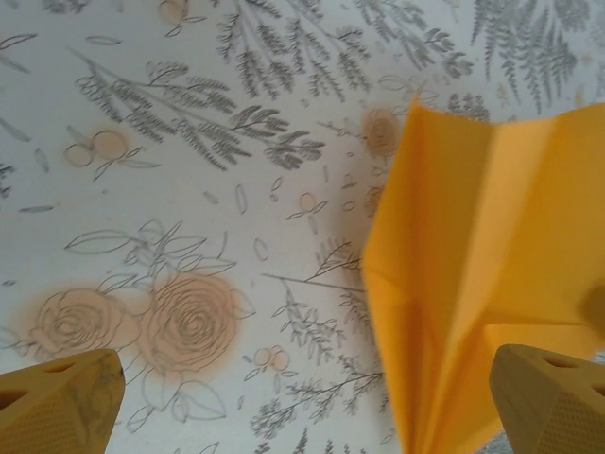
How far is the point at <148, 93> from the point at <173, 266>?
[A] 35 mm [B] 70 mm
[B]
Please compare the point at <148, 93> and the point at <281, 383> and say which is nearer to the camera.
[A] the point at <281, 383> [B] the point at <148, 93>
[B]
For the point at <348, 404> and the point at <557, 322>, which is farther from the camera?
[A] the point at <557, 322> [B] the point at <348, 404>
[B]
Can you tell if the point at <529, 225> is more than 83 mm away from the camera?
[A] Yes [B] No
[A]
What's the camera's distance to the point at <371, 389>?
[A] 208 mm [B] 553 mm [C] 339 mm
[A]
